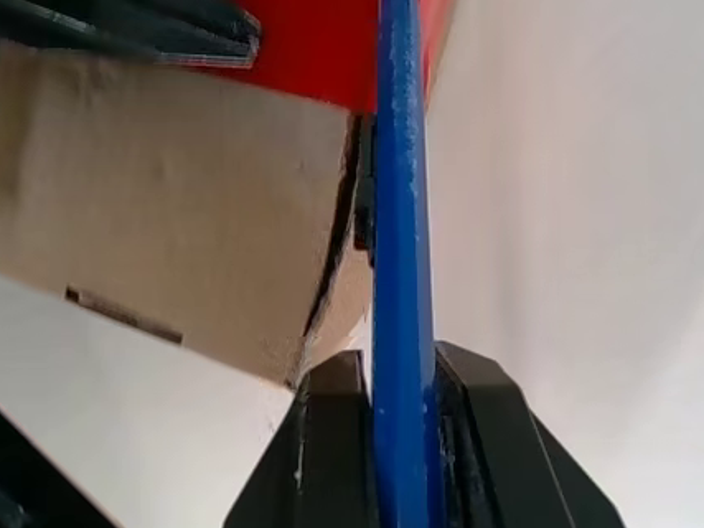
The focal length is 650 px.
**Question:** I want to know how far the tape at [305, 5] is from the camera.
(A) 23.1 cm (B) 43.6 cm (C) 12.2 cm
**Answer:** C

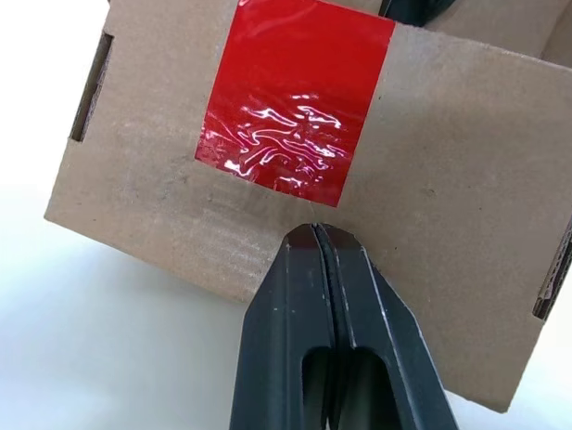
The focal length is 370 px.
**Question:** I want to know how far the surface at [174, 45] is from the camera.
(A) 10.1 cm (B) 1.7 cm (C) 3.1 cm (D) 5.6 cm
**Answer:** A

